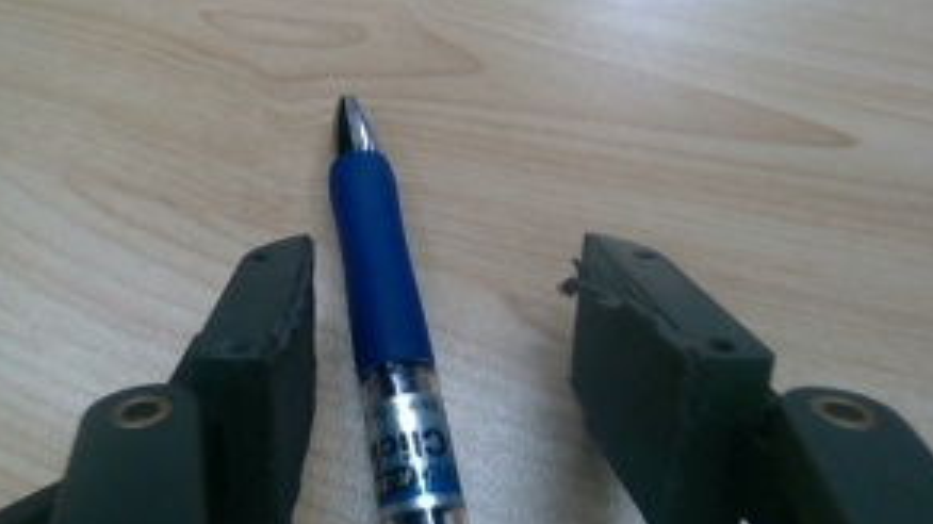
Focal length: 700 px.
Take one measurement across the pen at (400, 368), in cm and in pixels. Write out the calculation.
Actual size: about 1.1 cm
Opposite edges: (359, 376), (431, 362)
Size in pixels = sqrt((431 - 359)^2 + (376 - 362)^2) = 73 px
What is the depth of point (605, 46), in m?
0.145
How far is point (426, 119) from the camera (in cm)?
13.7
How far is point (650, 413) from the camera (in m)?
0.073
